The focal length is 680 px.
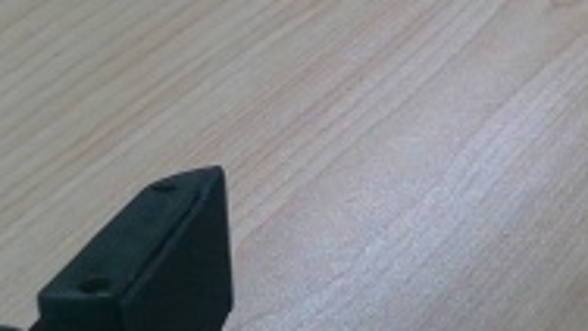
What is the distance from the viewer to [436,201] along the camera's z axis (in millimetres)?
148

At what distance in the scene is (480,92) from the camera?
166 millimetres

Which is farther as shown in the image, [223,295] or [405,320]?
[405,320]

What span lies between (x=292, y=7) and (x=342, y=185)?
6.5 centimetres

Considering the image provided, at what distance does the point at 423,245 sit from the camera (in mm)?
141

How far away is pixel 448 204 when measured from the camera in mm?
147

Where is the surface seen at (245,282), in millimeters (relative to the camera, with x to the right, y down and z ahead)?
(-9, 24, 143)

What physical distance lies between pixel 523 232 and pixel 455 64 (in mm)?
53

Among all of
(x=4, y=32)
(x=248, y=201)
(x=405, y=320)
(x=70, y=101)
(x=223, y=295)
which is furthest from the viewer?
(x=4, y=32)

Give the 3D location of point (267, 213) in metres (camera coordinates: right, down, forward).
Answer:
(-0.005, 0.011, 0.152)

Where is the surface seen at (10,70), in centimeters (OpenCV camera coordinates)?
(-7.5, -2.6, 19.4)

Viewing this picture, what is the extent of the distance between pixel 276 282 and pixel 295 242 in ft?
0.03

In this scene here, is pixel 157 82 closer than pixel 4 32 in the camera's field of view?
Yes

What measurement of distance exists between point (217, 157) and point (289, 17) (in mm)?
52

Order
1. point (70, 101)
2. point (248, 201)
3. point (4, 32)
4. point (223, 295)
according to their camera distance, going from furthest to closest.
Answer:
point (4, 32) → point (70, 101) → point (248, 201) → point (223, 295)

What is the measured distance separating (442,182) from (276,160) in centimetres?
3.9

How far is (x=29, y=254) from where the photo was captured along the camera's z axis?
15.5 cm

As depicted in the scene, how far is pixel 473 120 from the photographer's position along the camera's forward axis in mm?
161

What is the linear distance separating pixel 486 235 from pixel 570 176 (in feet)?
0.08

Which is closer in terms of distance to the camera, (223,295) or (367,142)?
(223,295)

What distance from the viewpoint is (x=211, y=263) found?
94 millimetres

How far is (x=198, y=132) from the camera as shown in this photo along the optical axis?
0.560 feet

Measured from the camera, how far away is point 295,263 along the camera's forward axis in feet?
0.47
